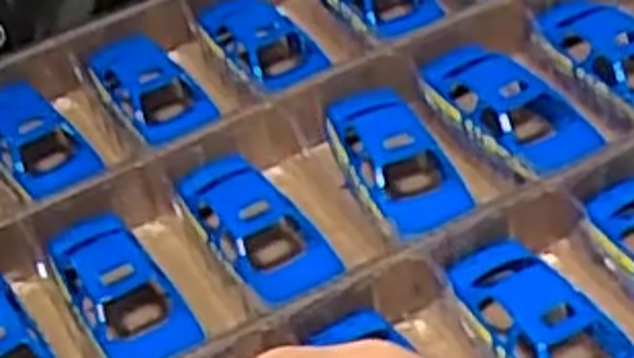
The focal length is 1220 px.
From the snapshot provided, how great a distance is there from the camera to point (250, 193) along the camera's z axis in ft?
2.146

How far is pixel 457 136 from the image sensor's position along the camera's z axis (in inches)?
27.59

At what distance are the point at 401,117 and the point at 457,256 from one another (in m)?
0.113

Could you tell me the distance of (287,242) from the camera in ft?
2.194

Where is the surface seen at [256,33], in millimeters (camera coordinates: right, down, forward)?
(-39, -93, 787)

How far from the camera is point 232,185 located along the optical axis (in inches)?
25.99

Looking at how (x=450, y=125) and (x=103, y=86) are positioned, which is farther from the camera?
(x=103, y=86)

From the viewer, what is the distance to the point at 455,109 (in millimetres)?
710

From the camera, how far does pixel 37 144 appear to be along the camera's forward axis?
0.735 meters

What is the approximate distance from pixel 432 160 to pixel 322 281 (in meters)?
0.125

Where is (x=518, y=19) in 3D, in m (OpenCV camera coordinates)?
(0.120, -0.095, 0.741)

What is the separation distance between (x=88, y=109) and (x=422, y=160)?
220 mm

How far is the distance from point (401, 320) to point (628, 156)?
0.144m

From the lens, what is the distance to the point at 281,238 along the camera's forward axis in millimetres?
667

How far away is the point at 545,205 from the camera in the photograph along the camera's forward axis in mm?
618

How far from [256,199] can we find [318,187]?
0.176ft

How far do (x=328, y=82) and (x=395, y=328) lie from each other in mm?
166

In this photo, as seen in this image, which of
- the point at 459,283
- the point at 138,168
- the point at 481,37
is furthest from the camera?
the point at 481,37

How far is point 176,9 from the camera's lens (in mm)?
781

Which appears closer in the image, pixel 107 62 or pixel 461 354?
pixel 461 354

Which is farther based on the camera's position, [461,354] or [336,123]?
[336,123]

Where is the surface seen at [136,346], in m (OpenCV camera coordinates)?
(-0.086, 0.080, 0.577)

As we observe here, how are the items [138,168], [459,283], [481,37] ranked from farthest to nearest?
1. [481,37]
2. [138,168]
3. [459,283]
